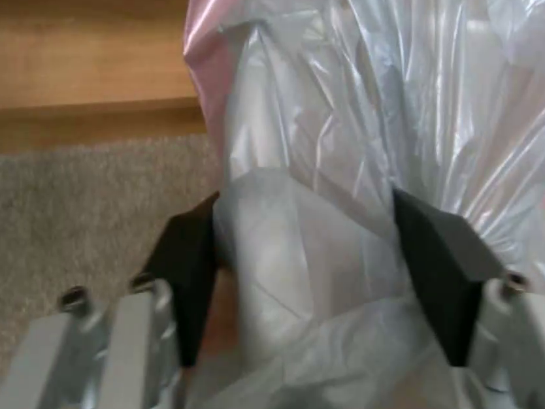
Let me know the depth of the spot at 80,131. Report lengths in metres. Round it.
0.35

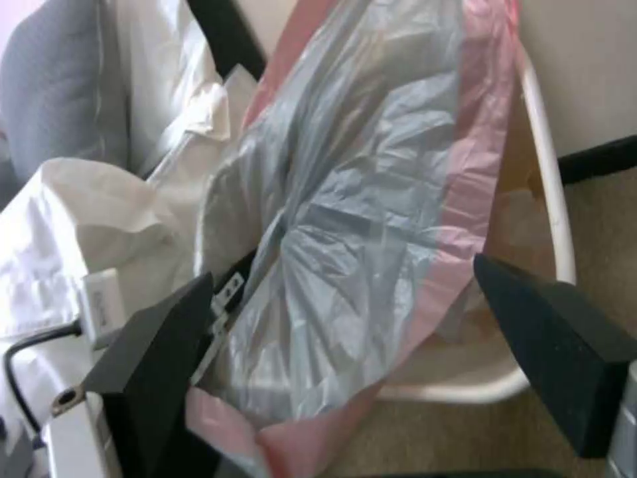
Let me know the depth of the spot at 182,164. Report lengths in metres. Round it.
0.60

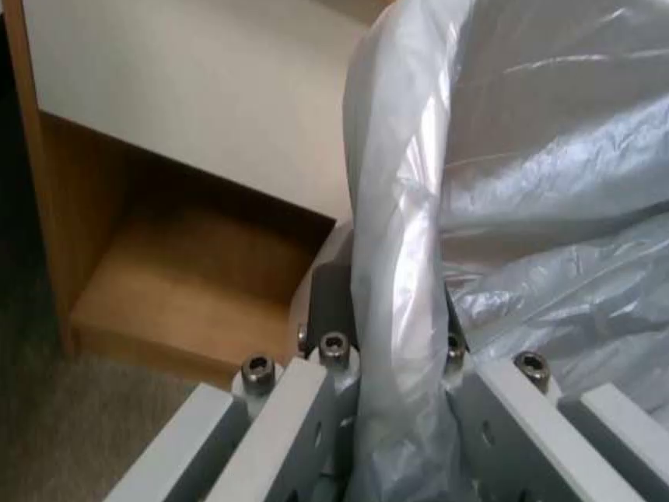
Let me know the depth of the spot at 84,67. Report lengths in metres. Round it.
0.27

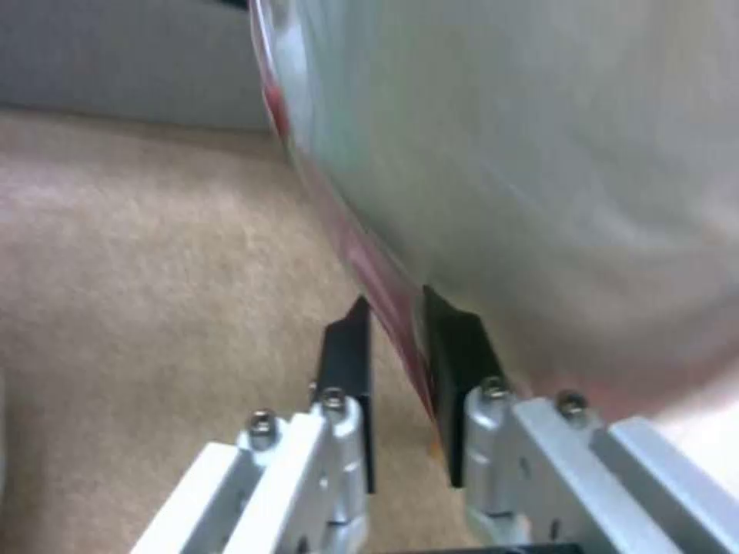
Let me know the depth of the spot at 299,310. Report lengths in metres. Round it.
0.57

